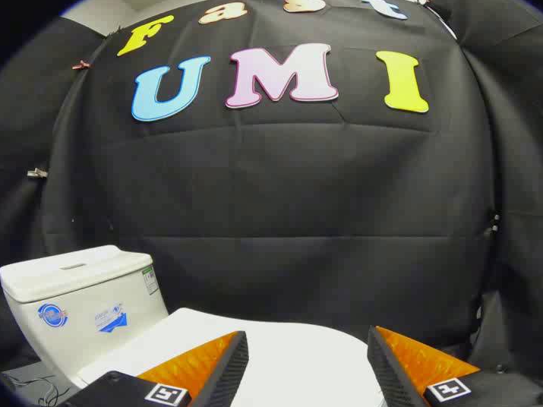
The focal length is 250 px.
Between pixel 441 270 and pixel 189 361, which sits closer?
pixel 189 361

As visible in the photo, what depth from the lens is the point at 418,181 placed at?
67.6 centimetres

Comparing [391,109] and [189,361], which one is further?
[391,109]

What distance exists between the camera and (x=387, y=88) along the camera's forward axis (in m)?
0.704

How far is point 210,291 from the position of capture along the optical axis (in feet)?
2.388

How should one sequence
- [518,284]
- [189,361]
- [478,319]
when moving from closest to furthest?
[189,361]
[518,284]
[478,319]

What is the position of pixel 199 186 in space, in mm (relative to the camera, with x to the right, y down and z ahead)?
(-225, -64, 752)

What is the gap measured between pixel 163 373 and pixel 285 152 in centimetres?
70.8

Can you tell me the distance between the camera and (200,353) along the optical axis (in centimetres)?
10.7

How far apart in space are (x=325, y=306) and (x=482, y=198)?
692mm

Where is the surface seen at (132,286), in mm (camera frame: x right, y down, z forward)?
(-248, 153, 362)

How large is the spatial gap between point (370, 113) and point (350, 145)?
0.151m

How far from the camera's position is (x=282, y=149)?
0.734m

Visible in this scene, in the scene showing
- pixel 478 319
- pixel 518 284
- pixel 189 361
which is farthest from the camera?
pixel 478 319

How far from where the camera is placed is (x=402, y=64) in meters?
0.699

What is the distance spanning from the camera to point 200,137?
30.19 inches

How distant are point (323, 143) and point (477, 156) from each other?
55.9 centimetres

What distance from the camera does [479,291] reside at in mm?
623

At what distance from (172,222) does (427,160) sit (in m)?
0.843

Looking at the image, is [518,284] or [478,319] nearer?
[518,284]

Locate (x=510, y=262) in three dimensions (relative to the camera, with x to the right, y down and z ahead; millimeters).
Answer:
(775, 194, 509)

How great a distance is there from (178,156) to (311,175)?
435mm

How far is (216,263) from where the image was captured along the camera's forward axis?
2.392 feet
